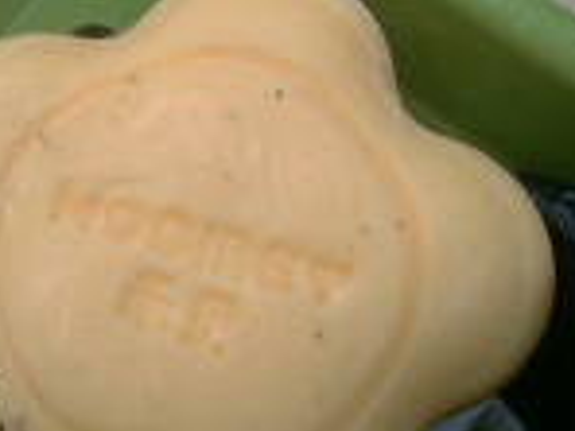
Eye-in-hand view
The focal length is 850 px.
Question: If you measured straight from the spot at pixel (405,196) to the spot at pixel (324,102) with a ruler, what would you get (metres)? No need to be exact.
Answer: 0.01m

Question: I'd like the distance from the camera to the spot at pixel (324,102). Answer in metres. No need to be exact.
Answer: 0.07m

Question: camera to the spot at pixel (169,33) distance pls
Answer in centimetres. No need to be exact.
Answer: 7cm

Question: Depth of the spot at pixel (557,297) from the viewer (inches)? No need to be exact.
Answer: 3in

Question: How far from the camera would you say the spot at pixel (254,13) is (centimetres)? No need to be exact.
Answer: 7cm

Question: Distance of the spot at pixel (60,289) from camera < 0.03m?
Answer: no

